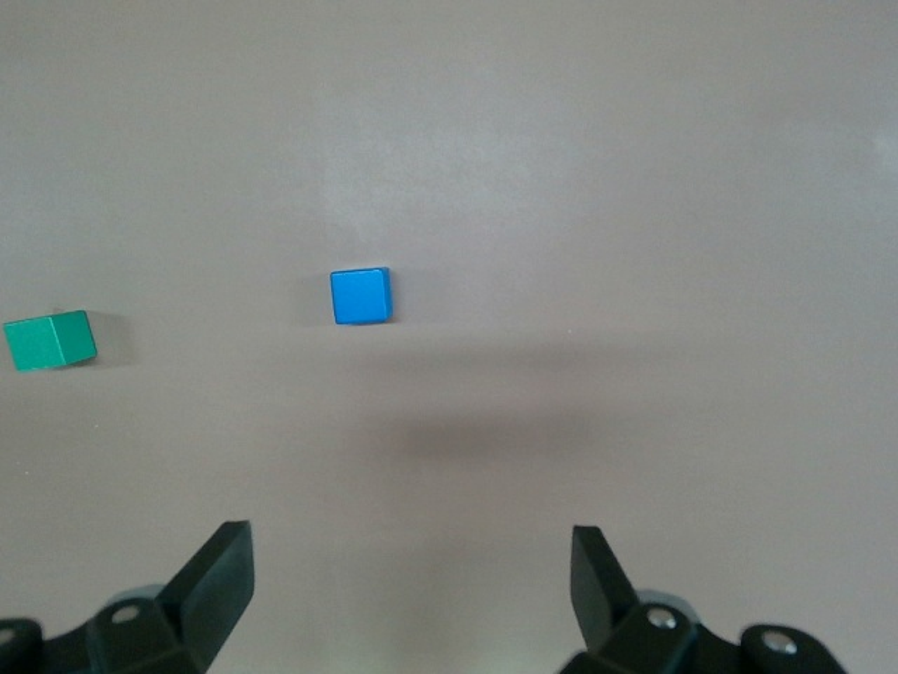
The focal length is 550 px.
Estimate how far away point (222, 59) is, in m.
0.522
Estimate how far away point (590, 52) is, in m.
0.518
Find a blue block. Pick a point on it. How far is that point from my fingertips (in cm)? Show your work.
Where the fingertips would meet: at (416, 537), depth ≈ 16.4 cm
Blue block: at (359, 291), depth ≈ 51.1 cm
Forward = object depth - fingertip depth = 51.1 - 16.4 = 34.7 cm
Right of the fingertips ≈ -7.6 cm
Down from the fingertips ≈ -10.5 cm
Distance = √(forward² + right² + down²) = √(34.7² + (-7.6)² + (-10.5)²) = 37.0 cm
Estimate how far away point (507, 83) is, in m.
0.523
